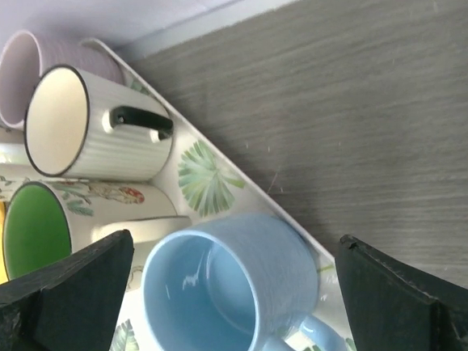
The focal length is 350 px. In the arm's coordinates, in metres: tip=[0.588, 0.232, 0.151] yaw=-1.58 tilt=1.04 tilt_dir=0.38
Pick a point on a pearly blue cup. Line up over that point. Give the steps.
Pearly blue cup: at (229, 272)
Spot straight below the gripper: (330, 229)
Gap right in the image ~ -0.080 m
Gap up in the image ~ -0.036 m
Image right, in the arm's axes = (cos(yaw), sin(yaw)) = (cos(-1.58), sin(-1.58)) = (-0.009, -1.000)
Image up, in the arm's axes = (-sin(yaw), cos(yaw)) = (1.000, -0.009)
Move = gap right * image right + gap up * image up = -0.080 * (-0.009, -1.000) + (-0.036) * (1.000, -0.009) = (-0.035, 0.080) m
Target = tip + move = (0.588, 0.232) + (-0.035, 0.080) = (0.553, 0.312) m
Distance to move = sqrt((-0.035)**2 + 0.080**2) = 0.087 m
Lined up already (within 0.02 m)? 0.087 >= 0.02, so no
